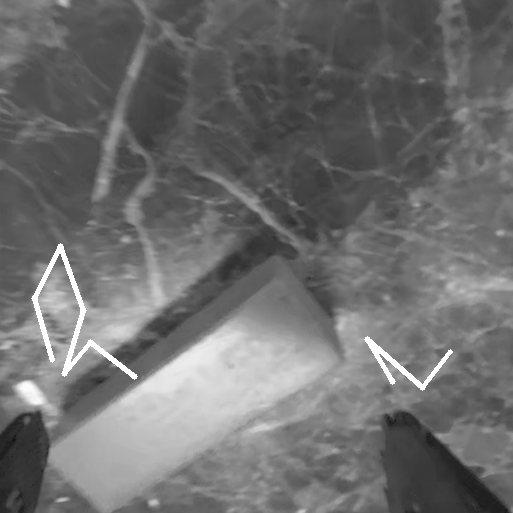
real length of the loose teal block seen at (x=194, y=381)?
about 3.5 inches
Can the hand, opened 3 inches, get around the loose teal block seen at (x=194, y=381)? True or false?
true
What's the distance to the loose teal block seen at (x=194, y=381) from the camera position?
about 4.4 inches
